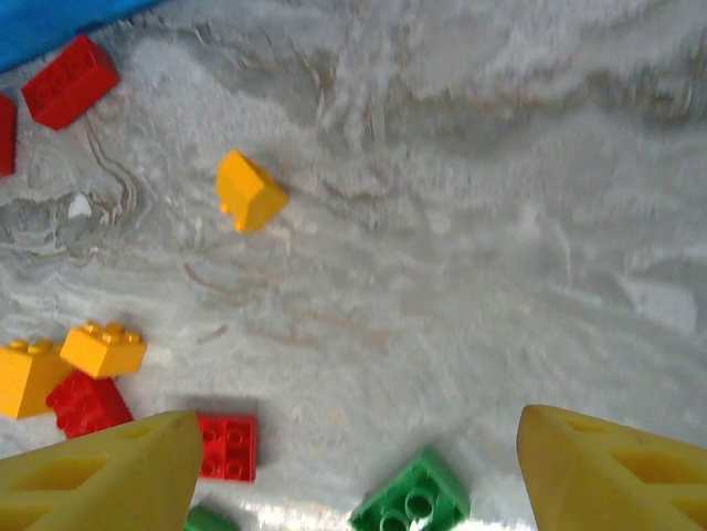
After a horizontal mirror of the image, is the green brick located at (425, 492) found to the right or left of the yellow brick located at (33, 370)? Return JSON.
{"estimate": "left"}
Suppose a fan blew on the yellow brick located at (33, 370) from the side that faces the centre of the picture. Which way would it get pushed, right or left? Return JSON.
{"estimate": "left"}
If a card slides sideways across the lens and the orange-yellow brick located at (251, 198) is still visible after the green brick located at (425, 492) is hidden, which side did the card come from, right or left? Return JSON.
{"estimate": "right"}
